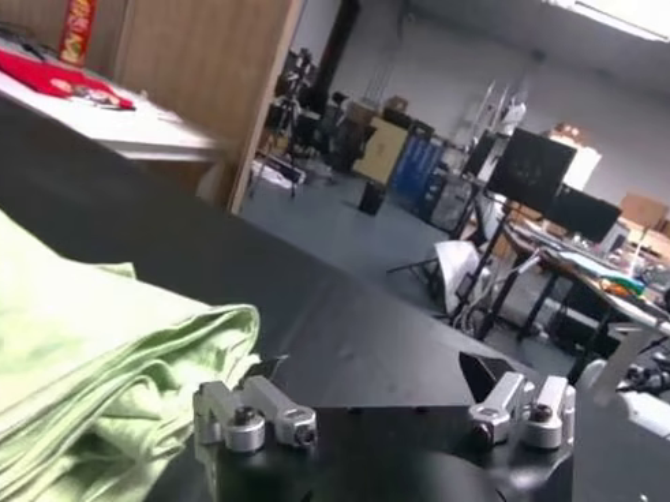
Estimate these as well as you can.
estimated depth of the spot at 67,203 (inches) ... 19
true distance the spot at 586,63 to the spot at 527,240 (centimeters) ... 512
